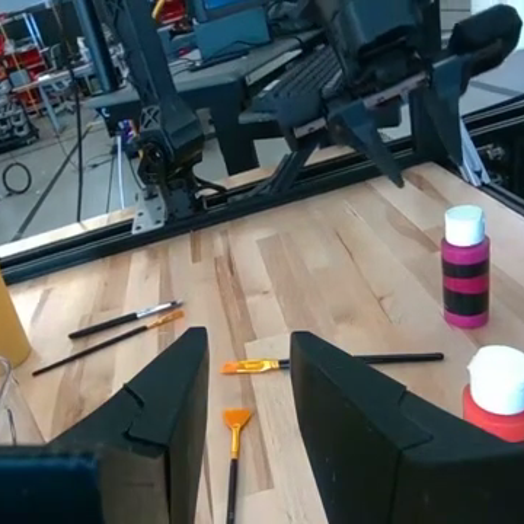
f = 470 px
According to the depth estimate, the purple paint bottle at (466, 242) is 38 cm from the camera.
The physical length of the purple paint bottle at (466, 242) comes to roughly 11 cm.
